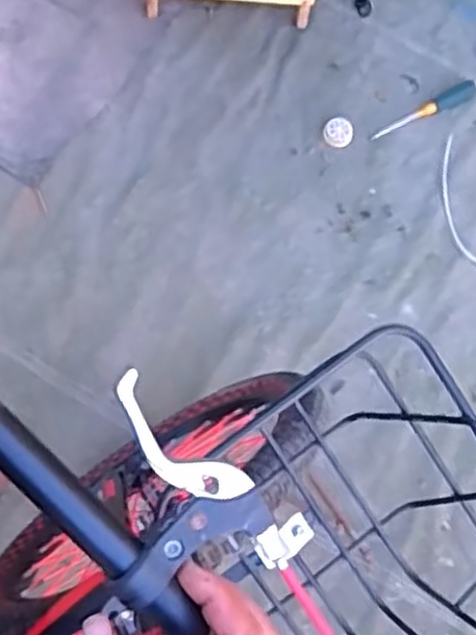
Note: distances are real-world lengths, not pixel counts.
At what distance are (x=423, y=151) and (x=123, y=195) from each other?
53.8 centimetres

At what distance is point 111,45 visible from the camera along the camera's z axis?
1.358 m

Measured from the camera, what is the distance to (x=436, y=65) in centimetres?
138.2

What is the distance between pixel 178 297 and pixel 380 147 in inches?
17.80

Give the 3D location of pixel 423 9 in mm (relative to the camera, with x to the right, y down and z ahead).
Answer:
(343, -572, 1403)

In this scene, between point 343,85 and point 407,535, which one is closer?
point 407,535

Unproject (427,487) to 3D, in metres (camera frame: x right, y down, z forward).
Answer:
(0.293, 0.264, 1.161)

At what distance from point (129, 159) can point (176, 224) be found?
0.144 m

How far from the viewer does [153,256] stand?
1282 millimetres

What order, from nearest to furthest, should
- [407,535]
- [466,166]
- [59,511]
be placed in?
[59,511] → [407,535] → [466,166]

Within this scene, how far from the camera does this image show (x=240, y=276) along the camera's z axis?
1.280 meters

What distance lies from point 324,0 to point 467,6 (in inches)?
10.49

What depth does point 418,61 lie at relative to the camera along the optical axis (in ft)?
4.553

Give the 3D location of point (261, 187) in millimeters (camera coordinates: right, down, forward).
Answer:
(41, -229, 1313)

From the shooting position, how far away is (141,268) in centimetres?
127.6

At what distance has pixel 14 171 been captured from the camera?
4.288 ft

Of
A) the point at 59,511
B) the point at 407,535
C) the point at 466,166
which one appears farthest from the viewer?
the point at 466,166

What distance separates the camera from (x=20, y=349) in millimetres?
1211

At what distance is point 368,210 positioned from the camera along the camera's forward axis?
4.285ft

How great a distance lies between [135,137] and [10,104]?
0.238 metres

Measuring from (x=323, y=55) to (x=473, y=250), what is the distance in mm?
446

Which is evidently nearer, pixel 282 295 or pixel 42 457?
pixel 42 457

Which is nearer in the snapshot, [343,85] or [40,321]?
[40,321]
